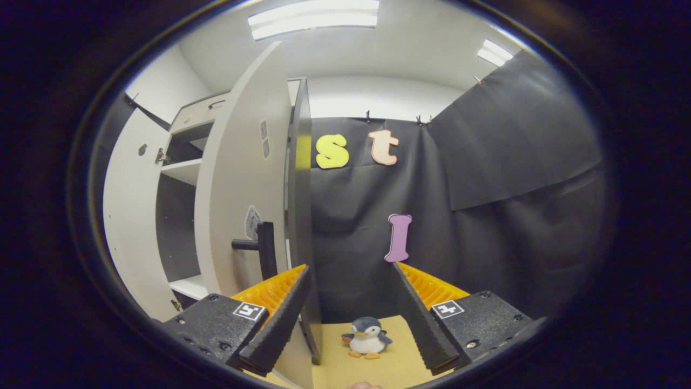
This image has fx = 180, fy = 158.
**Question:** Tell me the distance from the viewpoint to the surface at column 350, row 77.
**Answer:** Around 43.9 inches.

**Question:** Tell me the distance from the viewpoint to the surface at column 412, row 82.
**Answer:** Around 44.0 inches.

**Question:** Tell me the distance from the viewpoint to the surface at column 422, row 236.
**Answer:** Around 33.8 inches.

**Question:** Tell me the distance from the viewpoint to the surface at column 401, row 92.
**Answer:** Around 43.3 inches.

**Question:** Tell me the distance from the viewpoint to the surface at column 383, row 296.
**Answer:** Around 32.2 inches.

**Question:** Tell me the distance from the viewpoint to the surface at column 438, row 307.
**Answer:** Around 2.6 inches.

